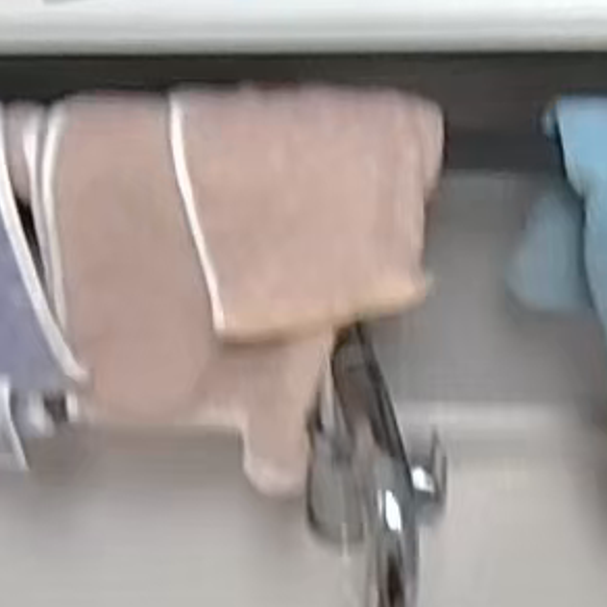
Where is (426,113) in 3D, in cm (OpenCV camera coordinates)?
(5.3, -8.2, 51.7)

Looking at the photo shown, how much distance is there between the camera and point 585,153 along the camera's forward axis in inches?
19.90

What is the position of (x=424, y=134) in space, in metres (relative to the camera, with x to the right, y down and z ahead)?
(0.052, -0.072, 0.512)

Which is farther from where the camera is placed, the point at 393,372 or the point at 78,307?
the point at 393,372

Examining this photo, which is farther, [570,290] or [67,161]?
[570,290]

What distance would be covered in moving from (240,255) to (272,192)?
3.2cm

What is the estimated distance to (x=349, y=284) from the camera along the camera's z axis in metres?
0.501

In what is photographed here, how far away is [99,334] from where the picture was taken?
57.1 cm

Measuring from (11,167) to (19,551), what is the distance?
1.169 feet

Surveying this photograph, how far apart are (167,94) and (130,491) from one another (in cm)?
36.4

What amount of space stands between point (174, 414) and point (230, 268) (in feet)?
0.391

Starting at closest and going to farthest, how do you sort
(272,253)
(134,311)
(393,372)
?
1. (272,253)
2. (134,311)
3. (393,372)

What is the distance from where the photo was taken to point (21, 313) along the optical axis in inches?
21.73

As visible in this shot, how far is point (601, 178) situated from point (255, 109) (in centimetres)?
15.0

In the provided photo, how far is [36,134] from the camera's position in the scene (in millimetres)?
529

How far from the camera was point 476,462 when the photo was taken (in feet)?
2.609

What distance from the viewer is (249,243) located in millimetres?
515

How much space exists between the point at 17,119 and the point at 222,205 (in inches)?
4.04

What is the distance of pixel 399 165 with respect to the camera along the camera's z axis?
0.503m

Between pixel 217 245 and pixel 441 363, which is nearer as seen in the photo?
pixel 217 245

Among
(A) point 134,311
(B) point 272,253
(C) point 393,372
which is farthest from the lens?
(C) point 393,372

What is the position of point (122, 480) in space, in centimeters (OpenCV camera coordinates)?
(-12.1, 11.7, 81.6)

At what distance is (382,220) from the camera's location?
49.7 centimetres
